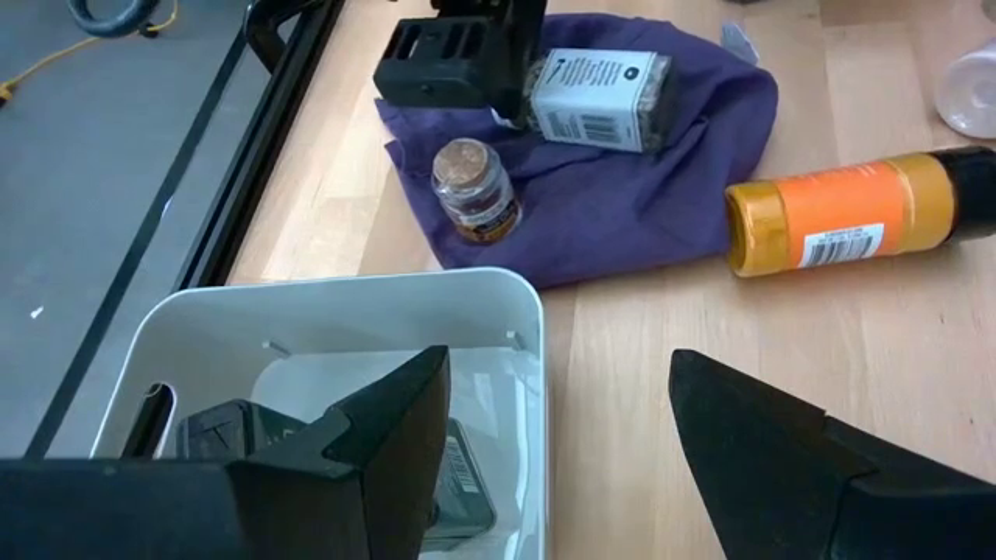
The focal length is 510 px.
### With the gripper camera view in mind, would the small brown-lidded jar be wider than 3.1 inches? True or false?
false

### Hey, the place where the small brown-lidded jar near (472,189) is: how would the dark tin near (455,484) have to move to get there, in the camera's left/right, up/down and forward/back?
right 0.2 inches, up 5.5 inches, forward 1.7 inches

